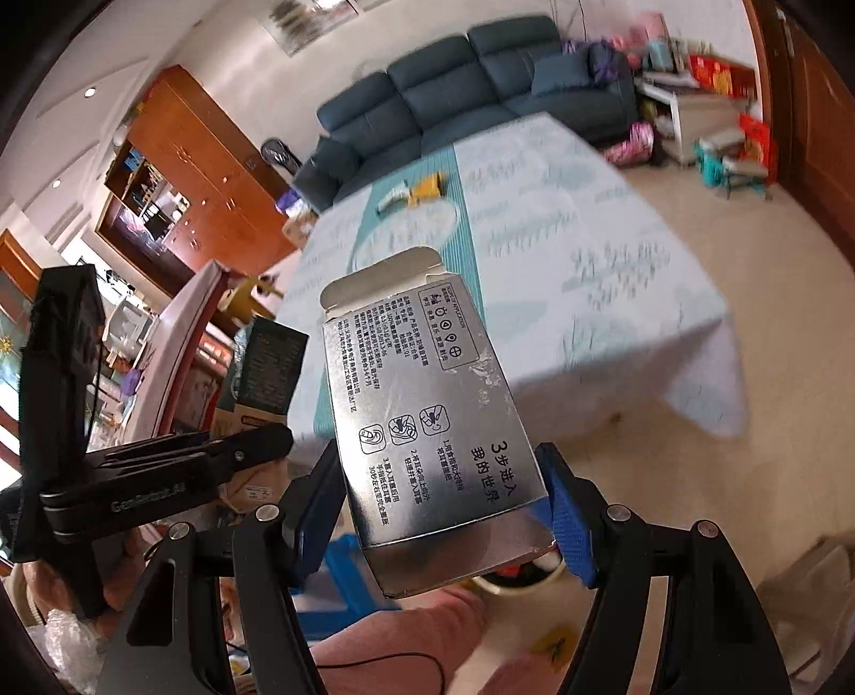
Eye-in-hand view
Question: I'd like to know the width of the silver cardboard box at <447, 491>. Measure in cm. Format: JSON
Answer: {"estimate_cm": 6.2}

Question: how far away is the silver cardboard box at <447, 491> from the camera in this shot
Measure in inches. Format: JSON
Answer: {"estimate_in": 3.8}

